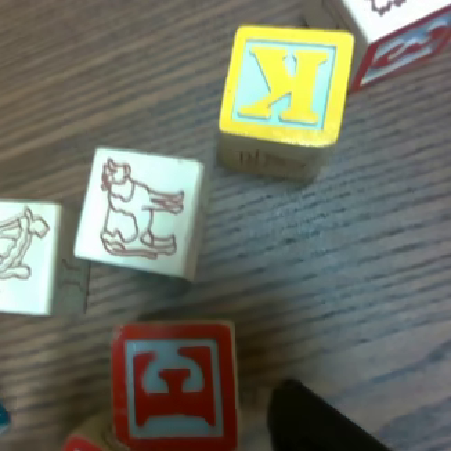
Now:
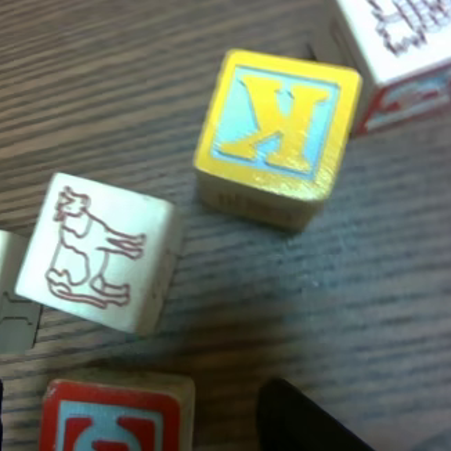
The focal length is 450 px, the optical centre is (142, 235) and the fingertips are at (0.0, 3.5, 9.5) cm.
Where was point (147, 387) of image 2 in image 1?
[200, 320]
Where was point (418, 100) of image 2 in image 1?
[404, 54]
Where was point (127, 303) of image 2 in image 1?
[175, 251]
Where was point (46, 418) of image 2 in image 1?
[115, 358]
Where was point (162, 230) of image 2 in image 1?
[197, 187]
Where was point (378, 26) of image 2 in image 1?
out of view
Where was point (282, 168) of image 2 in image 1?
[295, 122]
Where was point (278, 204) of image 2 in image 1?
[293, 155]
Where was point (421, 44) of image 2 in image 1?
[401, 3]
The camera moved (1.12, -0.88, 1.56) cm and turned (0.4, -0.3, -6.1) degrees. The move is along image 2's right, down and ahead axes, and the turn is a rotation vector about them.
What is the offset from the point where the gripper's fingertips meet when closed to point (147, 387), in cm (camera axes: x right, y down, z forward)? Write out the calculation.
Same point in image 1: (200, 320)
Lens distortion: small
Without the rotation = (200, 320) rotated by (-0.4, 0.3, 6.1) degrees = (193, 329)
Shift in y = 329 − 387 = -58 px
Pixels from centre = 329 − 235 = 94 px
Depth = (focal length × move down − pixels from centre × move ahead) / shift = (450 × (-0.88) − 94 × 1.56) / (-58) = (-396 − 146.64) / (-58) = -542.64 / (-58) = 9.4 cm
Right of the camera = (x − centre x) × depth / focal length = (147 − 142) × 9.4 / 450 = 0.1 cm
Down from the camera = (y − centre y) × depth / focal length = (387 − 235) × 9.4 / 450 = 3.2 cm
From the fingertips = (right, down, depth) − fingertips = (0.1, 3.2, 9.4) − (0.0, 3.5, 9.5) = (0.1, -0.3, -0.1) cm
Is that point where the fingertips would close? yes
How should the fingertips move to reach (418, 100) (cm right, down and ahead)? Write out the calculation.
Same point in image 1: (404, 54)
Lens distortion: small
Without the rotation = (404, 54) rotated by (-0.4, 0.3, 6.1) degrees = (424, 86)
Shift in y = 86 − 100 = -14 px
Pixels from centre = 86 − 235 = -149 px
Depth = (focal length × move down − pixels from centre × move ahead) / shift = (450 × (-0.88) − (-149) × 1.56) / (-14) = (-396 − (-232.44)) / (-14) = -163.56 / (-14) = 11.7 cm
Right of the camera = (x − centre x) × depth / focal length = (418 − 142) × 11.7 / 450 = 7.2 cm
Down from the camera = (y − centre y) × depth / focal length = (100 − 235) × 11.7 / 450 = -3.5 cm
From the fingertips = (right, down, depth) − fingertips = (7.2, -3.5, 11.7) − (0.0, 3.5, 9.5) = (7.2, -7.0, 2.2) cm
Is that point where the fingertips would close? no
